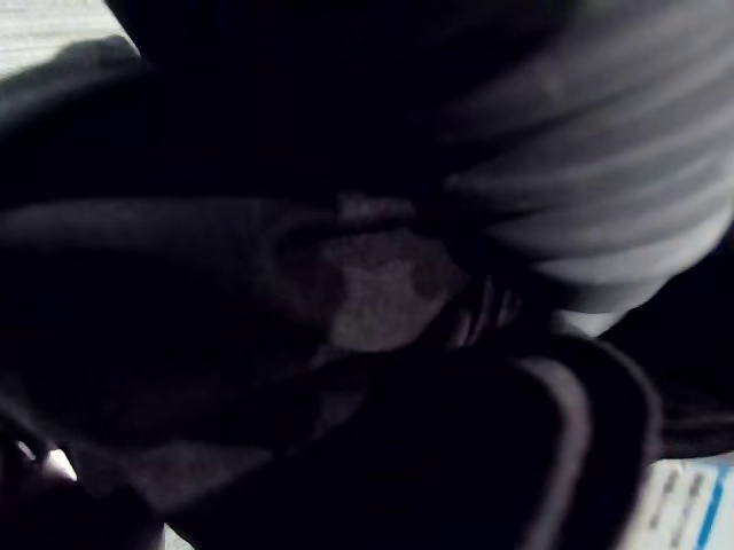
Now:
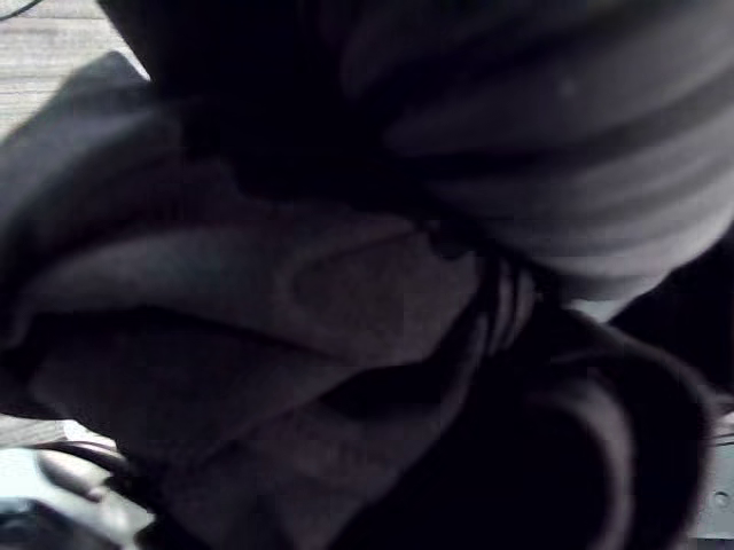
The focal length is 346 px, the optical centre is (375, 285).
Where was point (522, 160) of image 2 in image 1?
on the gripper
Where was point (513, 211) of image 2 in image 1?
on the gripper
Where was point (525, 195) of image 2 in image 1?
on the gripper
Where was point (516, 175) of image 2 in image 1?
on the gripper
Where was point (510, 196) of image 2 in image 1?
on the gripper
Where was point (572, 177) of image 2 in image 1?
on the gripper
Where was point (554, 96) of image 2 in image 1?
on the gripper
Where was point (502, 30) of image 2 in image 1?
on the gripper
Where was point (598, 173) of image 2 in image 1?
on the gripper
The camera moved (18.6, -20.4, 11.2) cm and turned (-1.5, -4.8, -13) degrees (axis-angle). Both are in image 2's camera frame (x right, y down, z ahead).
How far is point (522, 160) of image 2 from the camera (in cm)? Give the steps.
In image 1: it moves with the camera, so can't triangulate
Depth ≈ 6.3 cm
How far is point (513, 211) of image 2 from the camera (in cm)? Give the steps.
In image 1: it moves with the camera, so can't triangulate
Depth ≈ 7.1 cm
